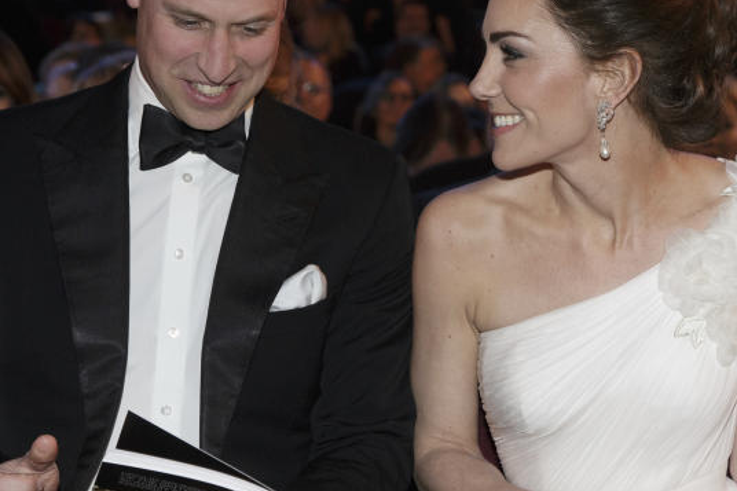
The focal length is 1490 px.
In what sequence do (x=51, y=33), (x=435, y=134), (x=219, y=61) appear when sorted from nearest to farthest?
(x=219, y=61), (x=435, y=134), (x=51, y=33)

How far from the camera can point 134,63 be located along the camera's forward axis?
299 centimetres

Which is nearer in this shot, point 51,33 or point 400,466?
point 400,466

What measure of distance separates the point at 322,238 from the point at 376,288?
0.15 meters

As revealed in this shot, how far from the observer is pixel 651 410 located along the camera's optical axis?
9.15ft

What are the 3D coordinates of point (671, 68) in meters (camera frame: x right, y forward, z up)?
(0.59, 2.85, 0.34)

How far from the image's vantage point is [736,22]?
296cm

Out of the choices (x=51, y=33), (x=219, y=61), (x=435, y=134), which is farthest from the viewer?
(x=51, y=33)

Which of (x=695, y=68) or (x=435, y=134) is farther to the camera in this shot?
(x=435, y=134)

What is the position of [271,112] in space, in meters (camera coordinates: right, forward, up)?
(-0.19, 2.97, 0.26)

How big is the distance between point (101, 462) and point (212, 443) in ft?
0.98

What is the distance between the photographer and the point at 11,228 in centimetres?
277

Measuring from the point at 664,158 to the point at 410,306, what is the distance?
594mm

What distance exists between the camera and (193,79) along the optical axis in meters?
2.75

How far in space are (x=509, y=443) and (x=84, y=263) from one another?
0.89m

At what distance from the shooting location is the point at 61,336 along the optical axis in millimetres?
2721

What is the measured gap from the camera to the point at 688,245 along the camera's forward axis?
283cm

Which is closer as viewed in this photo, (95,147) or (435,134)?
(95,147)

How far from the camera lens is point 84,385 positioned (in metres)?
2.70

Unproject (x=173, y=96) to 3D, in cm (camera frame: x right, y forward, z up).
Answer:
(-36, 278, 27)

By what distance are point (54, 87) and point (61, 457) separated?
3207mm

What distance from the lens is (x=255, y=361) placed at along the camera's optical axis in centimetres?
275

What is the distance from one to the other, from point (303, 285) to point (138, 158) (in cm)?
41
